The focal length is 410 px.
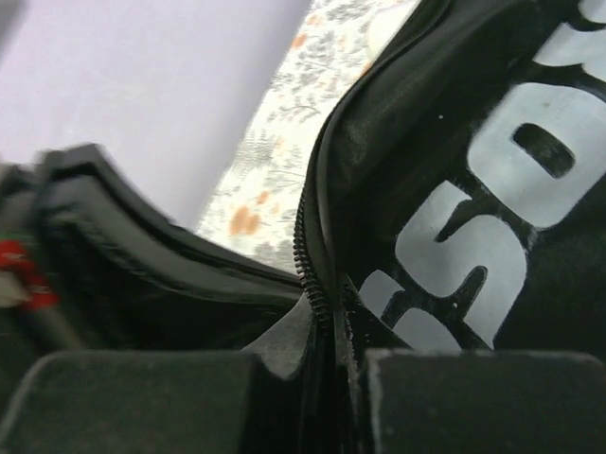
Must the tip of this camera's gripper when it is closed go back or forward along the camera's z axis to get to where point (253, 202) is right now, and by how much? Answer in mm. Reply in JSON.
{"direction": "forward", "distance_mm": 424}

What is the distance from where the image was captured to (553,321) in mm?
173

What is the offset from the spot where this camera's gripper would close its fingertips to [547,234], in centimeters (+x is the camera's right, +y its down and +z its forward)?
(10.0, -1.7, 2.7)

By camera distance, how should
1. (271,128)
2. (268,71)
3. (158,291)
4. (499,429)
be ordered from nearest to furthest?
(499,429), (158,291), (271,128), (268,71)

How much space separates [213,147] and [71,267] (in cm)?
68.1

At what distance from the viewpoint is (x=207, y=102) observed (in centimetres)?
73.2

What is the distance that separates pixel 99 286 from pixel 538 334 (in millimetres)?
175

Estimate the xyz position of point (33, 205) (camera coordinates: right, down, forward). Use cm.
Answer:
(-6.7, -0.5, 10.6)

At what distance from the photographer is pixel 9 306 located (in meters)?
0.100

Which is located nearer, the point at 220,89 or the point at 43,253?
the point at 43,253

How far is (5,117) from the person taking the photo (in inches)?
23.83

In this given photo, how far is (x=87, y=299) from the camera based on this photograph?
11.2 centimetres

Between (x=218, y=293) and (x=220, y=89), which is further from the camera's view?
(x=220, y=89)

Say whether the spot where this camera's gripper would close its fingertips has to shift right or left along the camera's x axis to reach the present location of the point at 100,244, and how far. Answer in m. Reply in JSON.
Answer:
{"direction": "left", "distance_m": 0.063}

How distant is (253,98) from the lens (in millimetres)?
706

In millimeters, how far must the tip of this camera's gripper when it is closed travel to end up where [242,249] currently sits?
409

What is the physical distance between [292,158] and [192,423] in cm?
51.9

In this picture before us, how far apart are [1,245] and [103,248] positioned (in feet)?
0.071

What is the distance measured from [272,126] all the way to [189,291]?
514mm

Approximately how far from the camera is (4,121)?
60.7 centimetres

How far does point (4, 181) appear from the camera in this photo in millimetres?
116

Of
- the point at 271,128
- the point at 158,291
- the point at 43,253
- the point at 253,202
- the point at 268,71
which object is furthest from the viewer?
the point at 268,71

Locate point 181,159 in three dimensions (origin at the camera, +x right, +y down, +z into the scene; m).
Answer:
(-0.213, -0.120, 0.742)

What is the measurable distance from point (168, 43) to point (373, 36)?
35.4cm

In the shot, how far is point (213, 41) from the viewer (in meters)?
0.704

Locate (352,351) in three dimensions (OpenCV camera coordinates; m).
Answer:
(0.010, 0.024, 0.079)

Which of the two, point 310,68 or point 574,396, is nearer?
point 574,396
